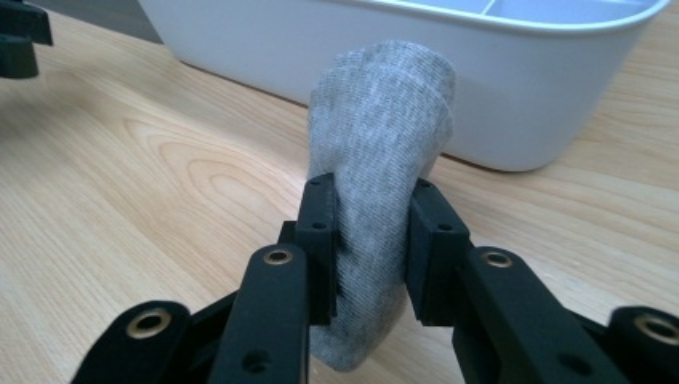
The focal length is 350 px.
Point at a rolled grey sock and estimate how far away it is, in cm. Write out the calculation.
Location: (375, 160)
Opposite edges: (364, 359), (385, 42)
Size in pixels = sqrt((385 - 364)^2 + (359 - 42)^2) = 318 px
Physical size ≈ 7.9 cm
Depth = focal length * physical size / size in pixels = 350 * 7.9 / 318 = 8.7 cm
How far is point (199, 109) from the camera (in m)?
0.24
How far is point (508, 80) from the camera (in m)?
0.13
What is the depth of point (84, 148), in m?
0.23
